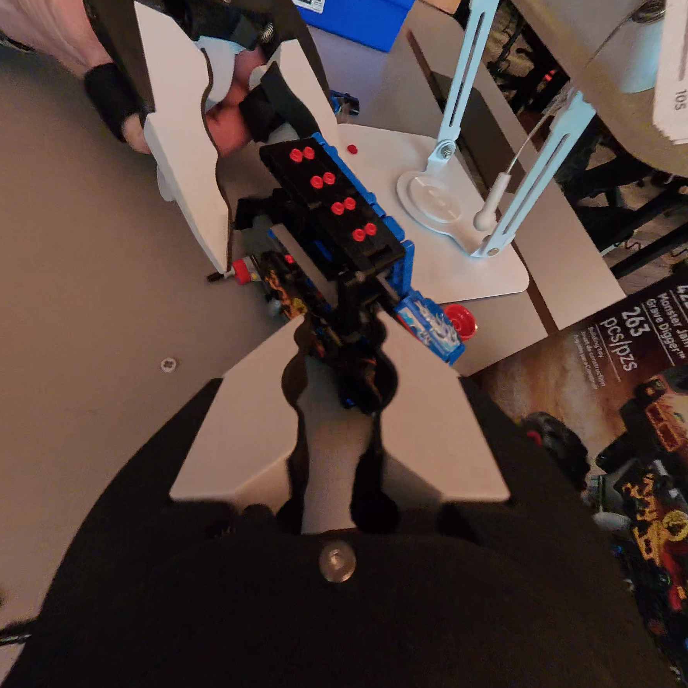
distance from the spot at (445, 402) to the blue bin at (355, 8): 21.5 inches
the blue bin at (355, 8) distance from viewpoint: 15.8 inches
which nearer the spot at (458, 325) vs the spot at (13, 262): the spot at (13, 262)
the spot at (635, 94)/the spot at (411, 206) farther from lens: the spot at (411, 206)
depth at the spot at (368, 474): 7.3 inches
deeper of the spot at (504, 277) and the spot at (445, 402): the spot at (504, 277)
